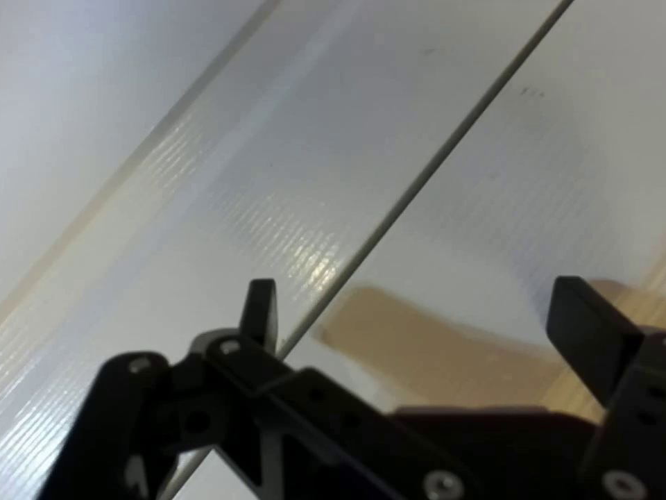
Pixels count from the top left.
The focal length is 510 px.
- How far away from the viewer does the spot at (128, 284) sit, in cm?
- 21.0 cm
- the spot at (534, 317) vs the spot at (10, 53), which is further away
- The spot at (10, 53)
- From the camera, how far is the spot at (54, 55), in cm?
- 27.2 cm
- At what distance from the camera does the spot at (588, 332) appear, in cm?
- 14.0 cm
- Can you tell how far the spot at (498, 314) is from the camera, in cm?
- 17.3 cm
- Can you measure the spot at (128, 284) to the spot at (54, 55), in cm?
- 15.0 cm
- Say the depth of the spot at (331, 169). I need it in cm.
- 20.5 cm
